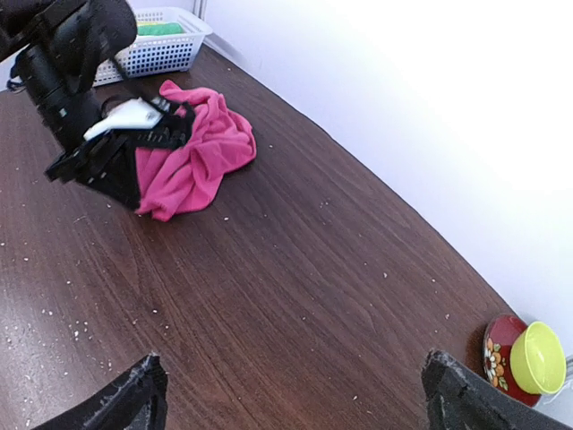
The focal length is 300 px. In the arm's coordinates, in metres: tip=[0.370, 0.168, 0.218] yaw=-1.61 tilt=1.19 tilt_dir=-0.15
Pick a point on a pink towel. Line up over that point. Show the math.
Pink towel: at (180, 181)
Where the gripper would land: (236, 418)
Gap right in the picture: about -0.099 m
Gap up in the picture: about 0.244 m
Picture right, in the arm's axes = (cos(yaw), sin(yaw)) = (cos(-1.61), sin(-1.61)) = (-0.039, -0.999)
Picture up, in the arm's axes = (-sin(yaw), cos(yaw)) = (0.999, -0.039)
Move = gap right * picture right + gap up * picture up = -0.099 * (-0.039, -0.999) + 0.244 * (0.999, -0.039) = (0.248, 0.089) m
Goal = tip + move = (0.370, 0.168) + (0.248, 0.089) = (0.618, 0.257) m
Length of the move = sqrt(0.248^2 + 0.089^2) = 0.263 m
Lined up to begin with (within 0.02 m)? 0.263 >= 0.02, so no
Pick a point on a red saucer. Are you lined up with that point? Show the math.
Red saucer: at (502, 331)
Where the gripper would land: (236, 418)
Gap right in the picture: about 0.379 m
Gap up in the picture: about 0.091 m
Picture right, in the arm's axes = (cos(yaw), sin(yaw)) = (cos(-1.61), sin(-1.61)) = (-0.039, -0.999)
Picture up, in the arm's axes = (-sin(yaw), cos(yaw)) = (0.999, -0.039)
Move = gap right * picture right + gap up * picture up = 0.379 * (-0.039, -0.999) + 0.091 * (0.999, -0.039) = (0.076, -0.382) m
Goal = tip + move = (0.370, 0.168) + (0.076, -0.382) = (0.446, -0.214) m
Length of the move = sqrt(0.076^2 + (-0.382)^2) = 0.389 m
Lined up (within 0.02 m)? 0.389 >= 0.02, so no
